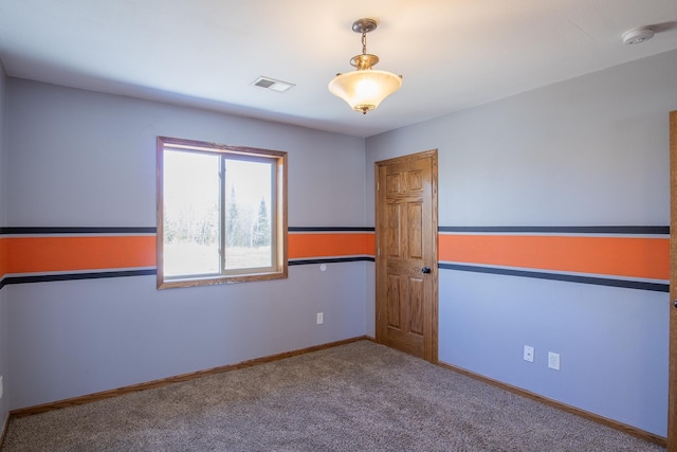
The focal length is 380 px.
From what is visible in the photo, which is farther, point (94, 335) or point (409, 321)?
point (409, 321)

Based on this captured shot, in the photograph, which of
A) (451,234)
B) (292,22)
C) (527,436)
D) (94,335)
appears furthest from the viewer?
(451,234)

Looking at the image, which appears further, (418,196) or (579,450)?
(418,196)

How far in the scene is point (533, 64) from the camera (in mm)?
2496

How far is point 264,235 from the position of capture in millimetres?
3926

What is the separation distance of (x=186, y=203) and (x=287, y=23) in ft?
6.63

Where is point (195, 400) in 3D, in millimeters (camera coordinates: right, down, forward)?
(-1098, 1337, 2930)

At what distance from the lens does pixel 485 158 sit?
10.8 ft

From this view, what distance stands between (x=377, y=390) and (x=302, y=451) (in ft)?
3.23

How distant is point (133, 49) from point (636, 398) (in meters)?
3.77

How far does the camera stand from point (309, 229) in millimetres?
4074

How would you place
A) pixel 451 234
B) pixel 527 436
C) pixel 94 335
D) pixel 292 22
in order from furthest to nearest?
pixel 451 234, pixel 94 335, pixel 527 436, pixel 292 22

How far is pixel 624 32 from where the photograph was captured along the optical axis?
208 cm

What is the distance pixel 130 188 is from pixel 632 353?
3.78m

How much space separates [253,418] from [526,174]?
2.74 meters

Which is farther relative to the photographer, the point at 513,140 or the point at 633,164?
the point at 513,140

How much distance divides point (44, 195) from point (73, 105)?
27.7 inches

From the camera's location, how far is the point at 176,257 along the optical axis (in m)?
3.40

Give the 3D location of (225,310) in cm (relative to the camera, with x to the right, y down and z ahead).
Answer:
(-104, 78, 353)

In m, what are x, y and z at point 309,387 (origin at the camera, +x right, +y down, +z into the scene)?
(-0.24, 1.34, 3.16)

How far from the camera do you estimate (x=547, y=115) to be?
288cm

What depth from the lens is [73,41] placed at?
7.10 ft

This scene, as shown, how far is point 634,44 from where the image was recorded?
2.22m
